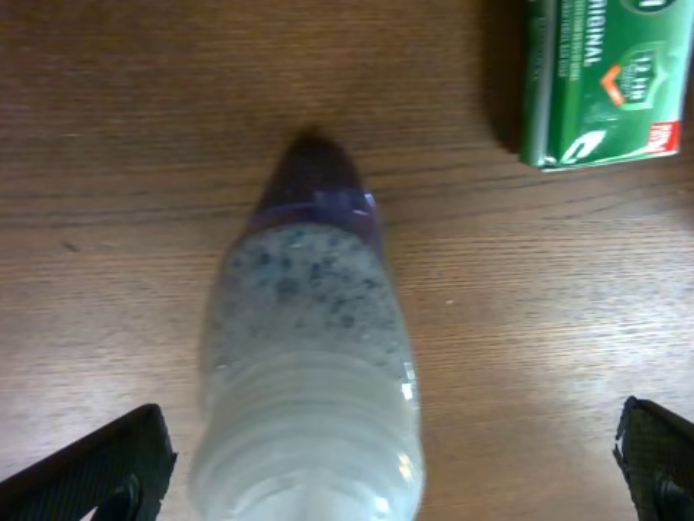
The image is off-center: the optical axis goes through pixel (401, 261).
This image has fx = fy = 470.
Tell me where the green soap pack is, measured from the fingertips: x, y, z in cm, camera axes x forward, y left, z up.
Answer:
(5.6, -6.8, 10.4)
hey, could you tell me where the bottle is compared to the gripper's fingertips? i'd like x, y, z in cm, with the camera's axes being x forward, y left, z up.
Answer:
(-2.1, 1.4, 0.3)
